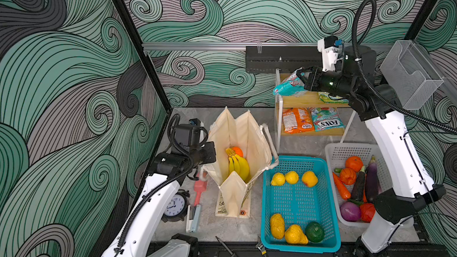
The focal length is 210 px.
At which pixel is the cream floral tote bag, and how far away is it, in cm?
(244, 147), 104.3 cm
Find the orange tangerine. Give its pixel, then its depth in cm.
(237, 150), 98.2 cm
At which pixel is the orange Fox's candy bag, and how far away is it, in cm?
(295, 120), 93.3 cm
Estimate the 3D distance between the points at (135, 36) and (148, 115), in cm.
37.0
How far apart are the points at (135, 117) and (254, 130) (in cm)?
56.8
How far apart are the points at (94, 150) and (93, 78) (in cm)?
24.6
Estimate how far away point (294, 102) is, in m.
0.788
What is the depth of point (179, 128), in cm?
55.4
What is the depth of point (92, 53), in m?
0.717
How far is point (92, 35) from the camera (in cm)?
71.4
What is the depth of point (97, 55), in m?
0.739
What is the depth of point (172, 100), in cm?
123.5
